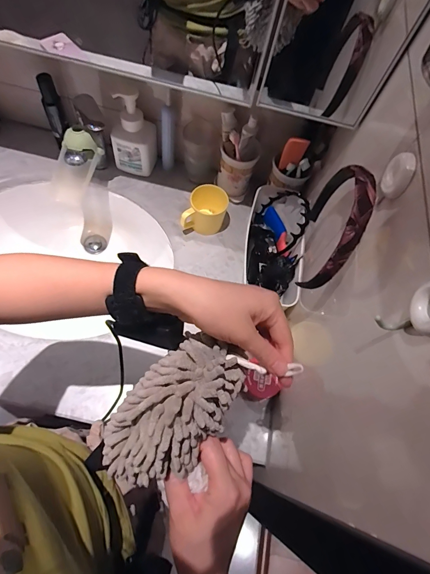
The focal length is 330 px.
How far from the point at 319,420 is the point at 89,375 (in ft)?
1.345

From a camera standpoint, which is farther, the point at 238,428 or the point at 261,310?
the point at 238,428

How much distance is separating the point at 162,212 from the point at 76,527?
0.583m

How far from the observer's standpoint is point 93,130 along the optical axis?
61.4 cm

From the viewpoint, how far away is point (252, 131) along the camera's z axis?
621mm

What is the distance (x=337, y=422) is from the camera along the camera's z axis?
58.3cm

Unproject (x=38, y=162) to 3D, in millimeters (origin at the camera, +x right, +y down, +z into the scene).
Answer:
(-399, -282, 728)

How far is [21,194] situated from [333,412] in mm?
797

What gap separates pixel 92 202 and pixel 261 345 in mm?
661

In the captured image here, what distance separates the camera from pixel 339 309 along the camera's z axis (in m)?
0.620

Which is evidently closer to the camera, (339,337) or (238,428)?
(238,428)

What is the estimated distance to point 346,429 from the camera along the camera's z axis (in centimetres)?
57.7

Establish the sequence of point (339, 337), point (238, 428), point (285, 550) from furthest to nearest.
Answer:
point (285, 550) > point (339, 337) > point (238, 428)

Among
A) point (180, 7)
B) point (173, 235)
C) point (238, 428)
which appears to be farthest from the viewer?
point (180, 7)

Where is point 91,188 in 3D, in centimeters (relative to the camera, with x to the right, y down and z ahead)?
(-28.2, -22.6, 74.2)

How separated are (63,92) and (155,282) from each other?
2.326 feet

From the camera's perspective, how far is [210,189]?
0.680 m

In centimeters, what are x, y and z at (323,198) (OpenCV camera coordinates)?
(15.7, -12.9, 48.1)

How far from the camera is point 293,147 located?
56.0cm

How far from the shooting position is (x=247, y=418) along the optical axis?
1.846 feet

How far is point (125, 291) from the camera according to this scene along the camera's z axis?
280mm

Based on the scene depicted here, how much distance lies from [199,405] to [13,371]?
435mm

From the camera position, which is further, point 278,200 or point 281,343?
point 278,200
